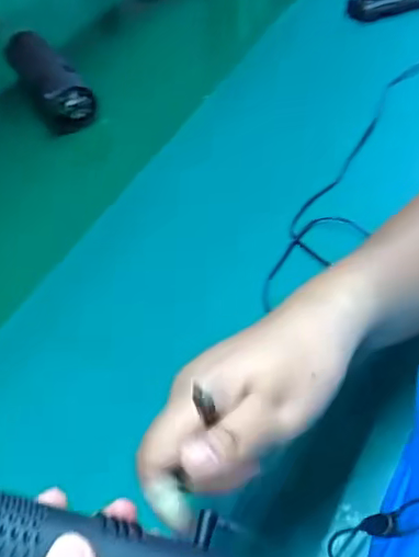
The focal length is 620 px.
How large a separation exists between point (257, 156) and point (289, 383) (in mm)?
469

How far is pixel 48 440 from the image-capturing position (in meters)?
0.588

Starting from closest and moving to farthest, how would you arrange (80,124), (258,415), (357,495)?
(258,415) < (357,495) < (80,124)

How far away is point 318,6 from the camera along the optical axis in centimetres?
79.4

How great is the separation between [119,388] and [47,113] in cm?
33.6

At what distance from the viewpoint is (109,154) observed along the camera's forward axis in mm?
754

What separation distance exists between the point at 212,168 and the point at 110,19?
477 millimetres

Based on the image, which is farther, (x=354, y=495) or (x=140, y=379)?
(x=140, y=379)

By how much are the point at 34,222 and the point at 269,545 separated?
1.564 ft

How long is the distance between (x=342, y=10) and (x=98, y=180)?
15.37 inches

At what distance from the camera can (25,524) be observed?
21.1 centimetres

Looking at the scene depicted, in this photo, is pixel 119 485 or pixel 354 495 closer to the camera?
pixel 354 495

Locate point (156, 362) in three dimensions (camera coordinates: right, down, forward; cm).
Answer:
(-5.6, 8.8, 64.5)

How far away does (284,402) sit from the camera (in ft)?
0.907

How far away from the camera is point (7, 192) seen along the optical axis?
69.4 cm

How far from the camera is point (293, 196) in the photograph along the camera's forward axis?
717 mm

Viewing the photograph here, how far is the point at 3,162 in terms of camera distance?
691 mm

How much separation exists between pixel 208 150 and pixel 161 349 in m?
0.231

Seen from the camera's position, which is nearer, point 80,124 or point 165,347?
point 165,347

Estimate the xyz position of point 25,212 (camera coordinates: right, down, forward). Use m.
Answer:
(-0.212, -0.076, 0.712)

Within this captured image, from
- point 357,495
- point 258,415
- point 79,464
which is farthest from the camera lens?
point 79,464

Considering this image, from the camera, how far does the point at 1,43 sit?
2.892 feet

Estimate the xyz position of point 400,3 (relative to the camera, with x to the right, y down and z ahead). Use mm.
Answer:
(253, -363, 817)
